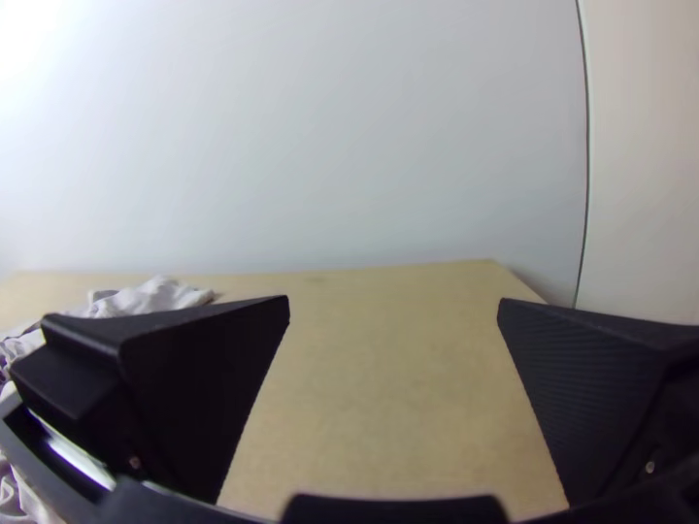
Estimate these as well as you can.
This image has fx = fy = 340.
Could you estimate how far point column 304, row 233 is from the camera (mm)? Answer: 597 mm.
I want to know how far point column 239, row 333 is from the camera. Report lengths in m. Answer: 0.083 m.
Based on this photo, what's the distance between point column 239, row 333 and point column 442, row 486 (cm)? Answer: 18.3 cm.
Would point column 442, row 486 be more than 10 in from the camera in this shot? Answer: No.
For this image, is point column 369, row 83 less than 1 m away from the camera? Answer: Yes.
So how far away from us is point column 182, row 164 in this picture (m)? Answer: 0.547 m.
